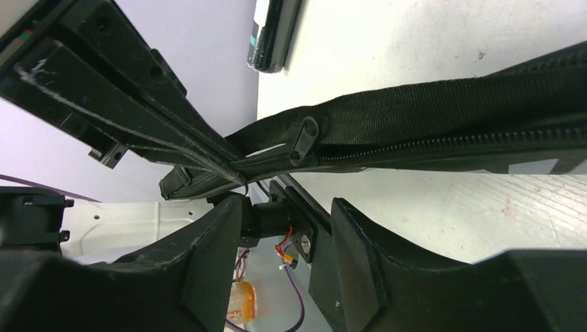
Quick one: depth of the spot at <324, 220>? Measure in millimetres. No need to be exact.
That's 447 millimeters.
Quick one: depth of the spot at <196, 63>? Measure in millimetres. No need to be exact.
That's 657 millimeters.
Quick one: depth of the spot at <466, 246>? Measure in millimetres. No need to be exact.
That's 232 millimeters.
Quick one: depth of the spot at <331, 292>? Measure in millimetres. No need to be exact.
That's 430 millimeters.
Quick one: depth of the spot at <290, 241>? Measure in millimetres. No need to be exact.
That's 547 millimeters.
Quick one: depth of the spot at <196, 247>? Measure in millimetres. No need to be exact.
That's 83 millimeters.
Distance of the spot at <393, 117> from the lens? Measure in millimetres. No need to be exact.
The spot at <393, 117> sits about 94 millimeters away.
